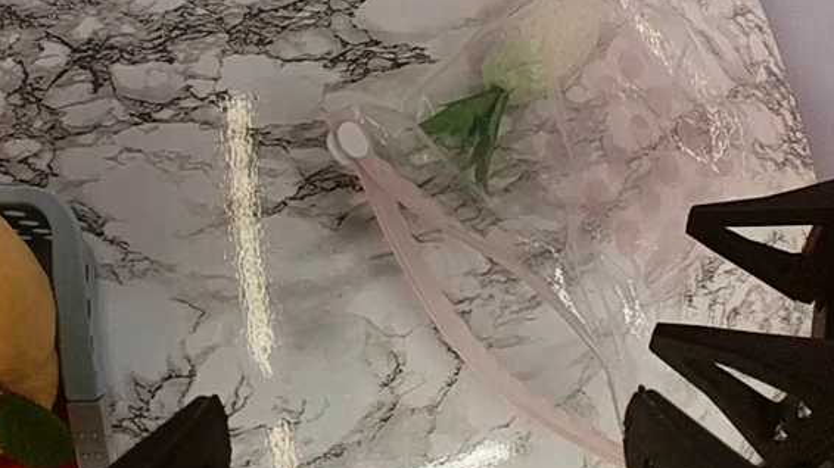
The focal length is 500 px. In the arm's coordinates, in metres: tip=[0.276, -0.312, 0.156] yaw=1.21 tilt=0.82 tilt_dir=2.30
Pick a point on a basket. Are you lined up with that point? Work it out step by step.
Basket: at (40, 218)
Where the gripper would land if lowered vertically: (293, 363)
Error right in the image ≈ -0.100 m
Error up in the image ≈ 0.047 m
Image right, in the arm's axes = (cos(yaw), sin(yaw)) = (cos(1.21), sin(1.21)) = (0.353, 0.936)
Image up, in the arm's axes = (-sin(yaw), cos(yaw)) = (-0.936, 0.353)
Move = error right × image right + error up × image up = -0.100 × (0.353, 0.936) + 0.047 × (-0.936, 0.353) = (-0.079, -0.077) m
New position = tip + move = (0.276, -0.312) + (-0.079, -0.077) = (0.197, -0.389) m
Length of the move = √((-0.079)² + (-0.077)²) = 0.110 m
Lined up (within 0.02 m)? 0.110 ≥ 0.02, so no
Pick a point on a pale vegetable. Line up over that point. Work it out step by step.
Pale vegetable: at (532, 30)
Where the gripper would land if lowered vertically: (293, 363)
Error right in the image ≈ 0.152 m
Error up in the image ≈ 0.211 m
Image right, in the arm's axes = (cos(yaw), sin(yaw)) = (cos(1.21), sin(1.21)) = (0.353, 0.936)
Image up, in the arm's axes = (-sin(yaw), cos(yaw)) = (-0.936, 0.353)
Move = error right × image right + error up × image up = 0.152 × (0.353, 0.936) + 0.211 × (-0.936, 0.353) = (-0.144, 0.217) m
New position = tip + move = (0.276, -0.312) + (-0.144, 0.217) = (0.132, -0.095) m
Length of the move = √((-0.144)² + 0.217²) = 0.260 m
Already lined up (within 0.02 m)? 0.260 ≥ 0.02, so no
